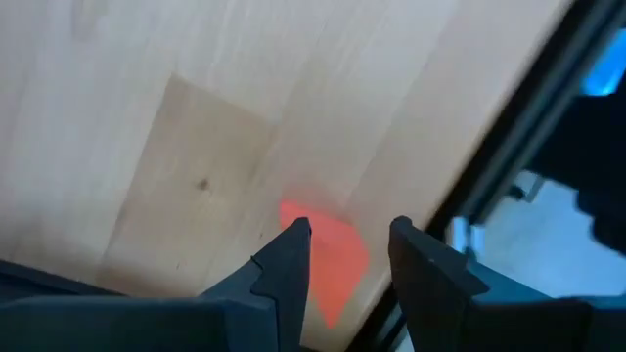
On the wrist camera, does the arm need to shift up or down to be pointed dead at the red block near (328, 264)?
That's a move down.
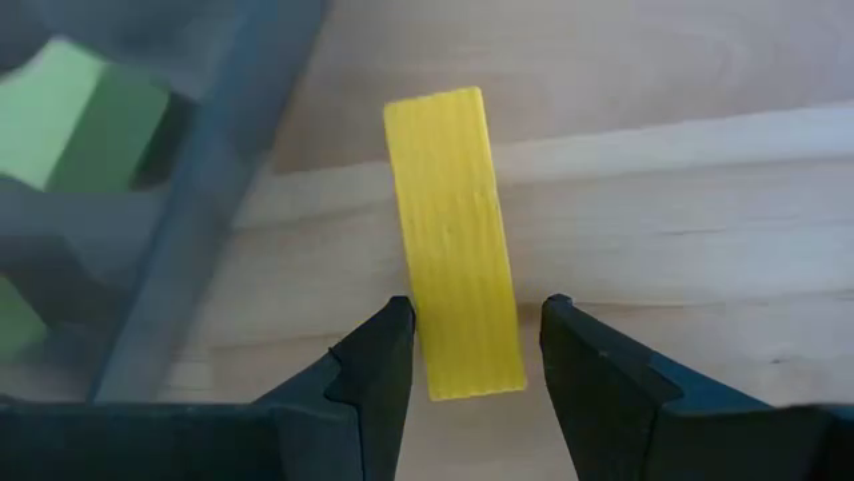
On the wrist camera, does the arm need to shift up or down to be pointed dead at the flat yellow block?
That's a move up.
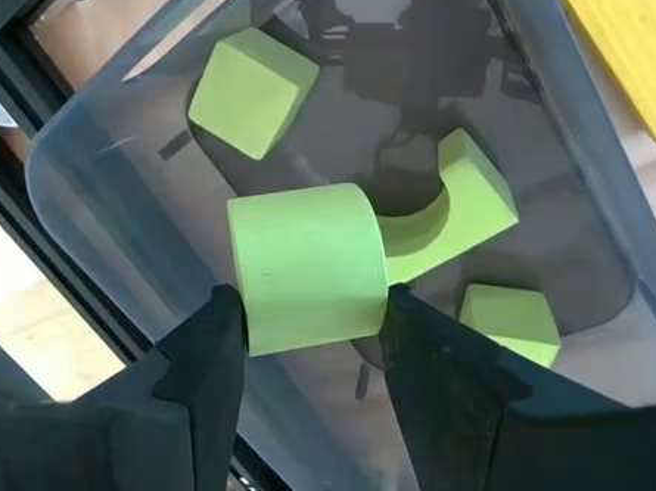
On the wrist camera, does the arm need to shift up or down to be pointed dead at the green cube?
That's a move up.
